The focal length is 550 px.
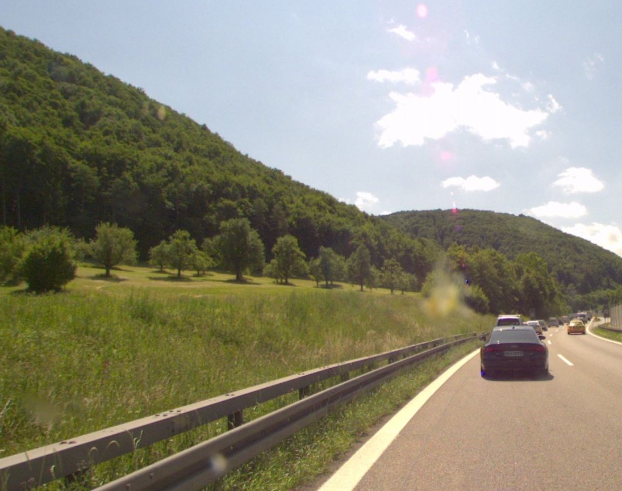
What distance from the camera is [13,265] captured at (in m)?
78.0

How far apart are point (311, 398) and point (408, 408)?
138 inches

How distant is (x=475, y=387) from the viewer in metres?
11.9

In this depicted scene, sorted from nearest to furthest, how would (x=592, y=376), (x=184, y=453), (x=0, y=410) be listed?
1. (x=184, y=453)
2. (x=0, y=410)
3. (x=592, y=376)

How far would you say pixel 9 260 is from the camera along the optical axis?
84948mm

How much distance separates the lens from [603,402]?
8938 mm

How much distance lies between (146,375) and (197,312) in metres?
8.60

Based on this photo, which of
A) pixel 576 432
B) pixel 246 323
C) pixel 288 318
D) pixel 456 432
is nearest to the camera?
pixel 576 432

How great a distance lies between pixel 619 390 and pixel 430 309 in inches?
1741

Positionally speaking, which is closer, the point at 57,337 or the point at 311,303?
the point at 57,337

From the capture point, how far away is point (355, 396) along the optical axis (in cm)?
738

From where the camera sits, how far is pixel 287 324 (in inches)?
833

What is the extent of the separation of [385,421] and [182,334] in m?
8.65

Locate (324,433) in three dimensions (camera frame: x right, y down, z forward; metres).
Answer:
(0.17, 2.16, 6.41)

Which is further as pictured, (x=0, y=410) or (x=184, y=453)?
(x=0, y=410)

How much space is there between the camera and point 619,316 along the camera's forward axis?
52312 mm

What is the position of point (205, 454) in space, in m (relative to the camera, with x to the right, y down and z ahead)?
(-0.72, 1.50, 4.20)

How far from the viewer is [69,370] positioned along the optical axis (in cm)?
913

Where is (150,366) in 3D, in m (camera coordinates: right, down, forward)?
(-2.71, 2.19, 10.87)

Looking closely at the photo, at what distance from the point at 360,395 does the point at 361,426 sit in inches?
17.6

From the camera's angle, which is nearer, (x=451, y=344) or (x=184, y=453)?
(x=184, y=453)

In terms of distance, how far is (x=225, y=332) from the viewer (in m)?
17.9

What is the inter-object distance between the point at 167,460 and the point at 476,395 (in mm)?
7782
